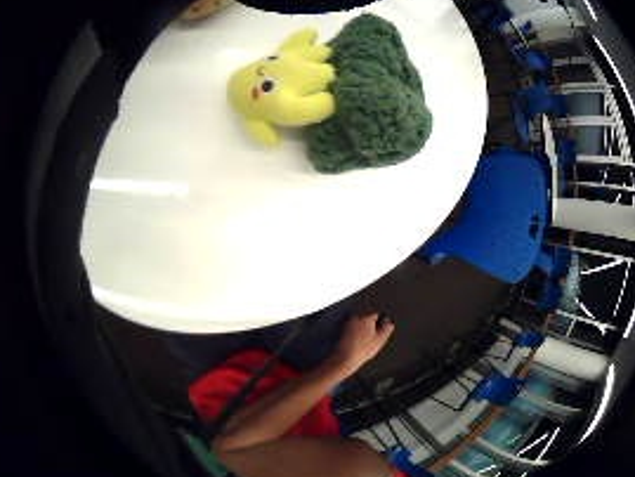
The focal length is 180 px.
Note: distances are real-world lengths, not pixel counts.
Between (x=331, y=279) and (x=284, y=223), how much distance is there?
0.079 meters

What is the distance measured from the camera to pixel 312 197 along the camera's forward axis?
6.29 inches

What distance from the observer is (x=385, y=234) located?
0.643ft

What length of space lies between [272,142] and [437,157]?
219mm

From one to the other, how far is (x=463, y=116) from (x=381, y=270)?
12.21 inches

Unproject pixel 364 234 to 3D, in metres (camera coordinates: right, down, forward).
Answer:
(0.050, -0.004, 0.186)

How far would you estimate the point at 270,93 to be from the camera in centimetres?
8.9

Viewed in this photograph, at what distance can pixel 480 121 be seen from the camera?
22.2 centimetres

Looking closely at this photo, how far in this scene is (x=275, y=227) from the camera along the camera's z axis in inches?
6.12

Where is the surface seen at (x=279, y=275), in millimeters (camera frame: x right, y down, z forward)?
(-36, 34, 167)

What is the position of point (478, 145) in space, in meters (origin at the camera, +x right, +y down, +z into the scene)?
(0.305, -0.185, 0.230)

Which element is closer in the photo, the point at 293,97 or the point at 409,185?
the point at 293,97

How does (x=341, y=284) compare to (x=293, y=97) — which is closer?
(x=293, y=97)

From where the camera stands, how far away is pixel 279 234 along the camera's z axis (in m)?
0.158

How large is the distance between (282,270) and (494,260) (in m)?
0.532

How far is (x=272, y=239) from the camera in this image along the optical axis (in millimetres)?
157

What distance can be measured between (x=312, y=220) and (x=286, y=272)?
55mm

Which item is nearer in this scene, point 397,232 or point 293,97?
point 293,97

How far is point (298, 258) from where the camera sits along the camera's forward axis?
169 millimetres

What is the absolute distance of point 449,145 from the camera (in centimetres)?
20.3

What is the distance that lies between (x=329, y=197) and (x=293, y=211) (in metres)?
0.036
